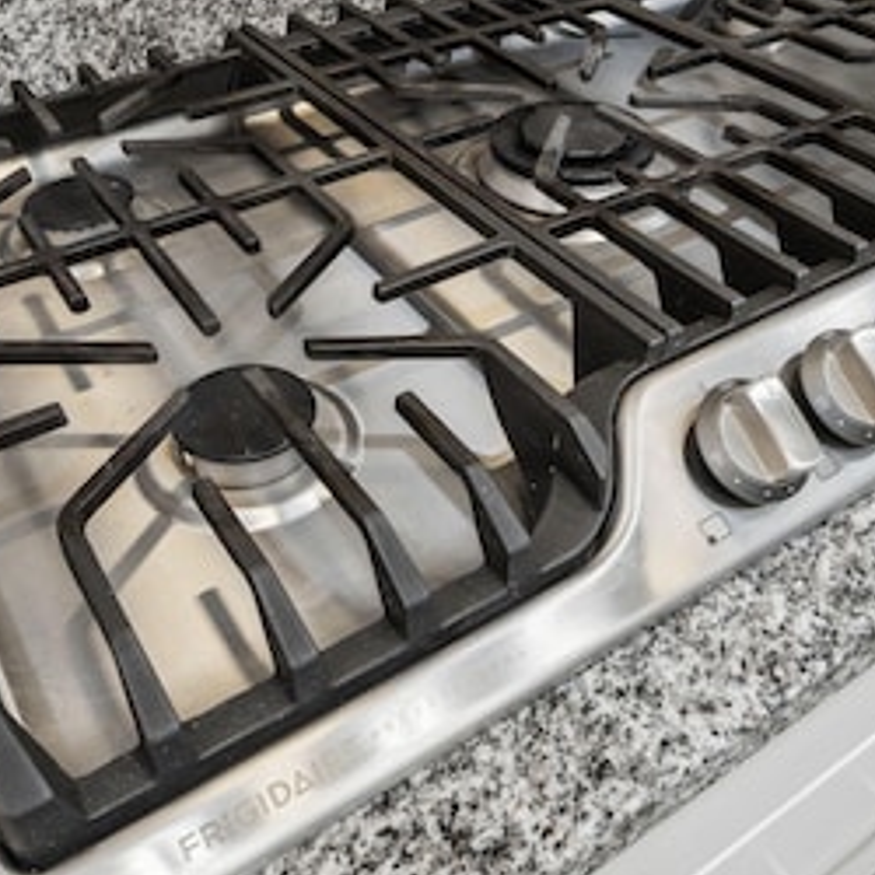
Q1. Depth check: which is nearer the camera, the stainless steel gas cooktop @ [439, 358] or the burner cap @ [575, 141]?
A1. The stainless steel gas cooktop.

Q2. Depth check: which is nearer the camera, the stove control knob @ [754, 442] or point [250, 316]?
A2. The stove control knob @ [754, 442].

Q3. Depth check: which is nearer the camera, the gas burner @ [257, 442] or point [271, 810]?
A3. Point [271, 810].

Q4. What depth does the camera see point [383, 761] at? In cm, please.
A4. 44.3 centimeters.

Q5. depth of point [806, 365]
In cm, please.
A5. 55.0 centimeters.

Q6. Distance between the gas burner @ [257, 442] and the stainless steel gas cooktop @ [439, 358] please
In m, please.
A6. 0.088 meters.

